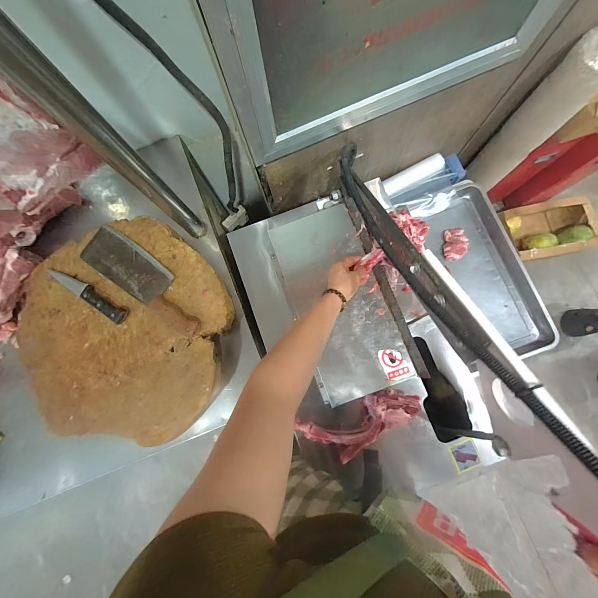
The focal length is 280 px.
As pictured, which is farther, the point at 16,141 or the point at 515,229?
the point at 515,229

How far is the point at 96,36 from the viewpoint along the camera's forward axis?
0.560 metres

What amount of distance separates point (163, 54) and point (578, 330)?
184.6 cm

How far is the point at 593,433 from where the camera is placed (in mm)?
1277

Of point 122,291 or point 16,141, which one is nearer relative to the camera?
point 16,141

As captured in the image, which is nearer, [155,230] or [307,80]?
[307,80]

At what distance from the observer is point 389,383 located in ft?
2.061

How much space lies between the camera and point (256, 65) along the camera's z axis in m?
0.424

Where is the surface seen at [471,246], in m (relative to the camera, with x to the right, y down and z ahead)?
(0.614, -0.186, 0.979)

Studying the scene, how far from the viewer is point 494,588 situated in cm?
24.9

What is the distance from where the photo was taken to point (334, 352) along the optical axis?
647 mm

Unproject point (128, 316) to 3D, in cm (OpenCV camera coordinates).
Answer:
(-40.2, 4.1, 64.9)

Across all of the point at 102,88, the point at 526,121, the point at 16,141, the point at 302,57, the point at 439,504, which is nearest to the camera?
the point at 16,141

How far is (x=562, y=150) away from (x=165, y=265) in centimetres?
144.1

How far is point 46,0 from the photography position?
19.07 inches

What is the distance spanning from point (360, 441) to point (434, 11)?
79.7 centimetres

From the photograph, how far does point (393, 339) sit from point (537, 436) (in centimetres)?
31.3

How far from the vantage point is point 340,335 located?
0.651 m

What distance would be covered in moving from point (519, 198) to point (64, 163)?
1.740 m

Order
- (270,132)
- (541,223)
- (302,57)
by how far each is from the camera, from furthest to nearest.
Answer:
(541,223)
(270,132)
(302,57)

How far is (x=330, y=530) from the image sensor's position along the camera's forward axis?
37.2 cm

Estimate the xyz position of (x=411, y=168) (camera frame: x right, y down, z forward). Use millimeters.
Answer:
(403, -469, 990)

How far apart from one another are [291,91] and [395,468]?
2.832ft
